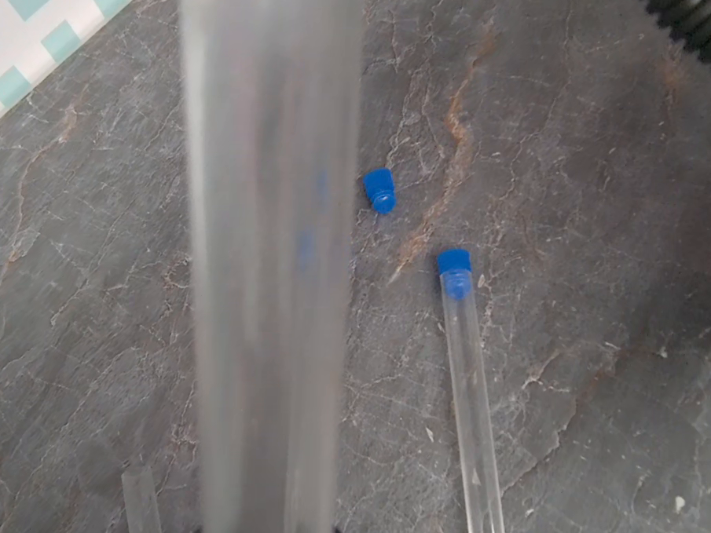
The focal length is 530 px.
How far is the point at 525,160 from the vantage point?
310 millimetres

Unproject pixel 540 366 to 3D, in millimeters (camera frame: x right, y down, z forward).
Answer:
(82, 43, 262)

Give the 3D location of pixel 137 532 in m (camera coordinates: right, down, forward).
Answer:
(-0.110, 0.125, 0.250)

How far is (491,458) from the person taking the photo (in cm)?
24.7

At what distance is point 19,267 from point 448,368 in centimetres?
28.5

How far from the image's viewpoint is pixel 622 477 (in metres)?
0.240

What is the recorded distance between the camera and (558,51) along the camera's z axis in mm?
339

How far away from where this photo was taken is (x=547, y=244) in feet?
0.942

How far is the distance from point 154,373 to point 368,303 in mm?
126

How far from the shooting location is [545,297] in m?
0.276

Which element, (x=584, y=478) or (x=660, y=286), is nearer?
(x=584, y=478)

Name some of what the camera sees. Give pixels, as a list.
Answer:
- test tube (271, 215)

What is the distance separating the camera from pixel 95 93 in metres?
0.390

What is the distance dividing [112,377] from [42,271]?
0.098 metres

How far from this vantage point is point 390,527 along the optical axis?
240 millimetres

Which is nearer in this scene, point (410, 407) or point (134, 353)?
point (410, 407)

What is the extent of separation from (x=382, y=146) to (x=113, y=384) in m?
0.207
